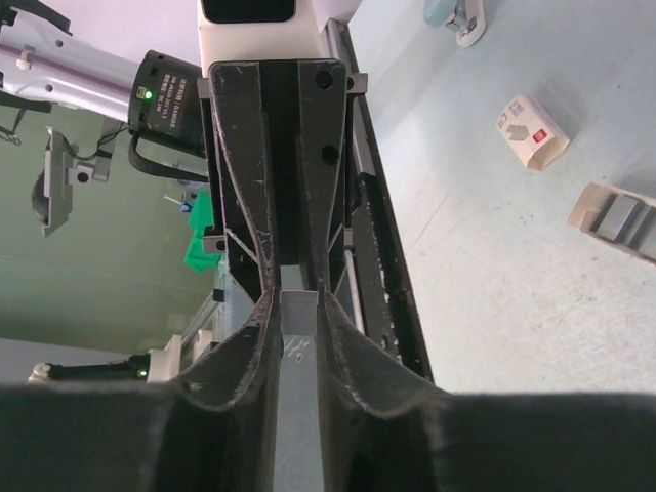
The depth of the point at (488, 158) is 37.9 centimetres.
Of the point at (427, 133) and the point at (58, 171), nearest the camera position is the point at (427, 133).
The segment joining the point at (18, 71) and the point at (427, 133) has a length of 36.8 centimetres.
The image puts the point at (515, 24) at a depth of 38.7 centimetres.
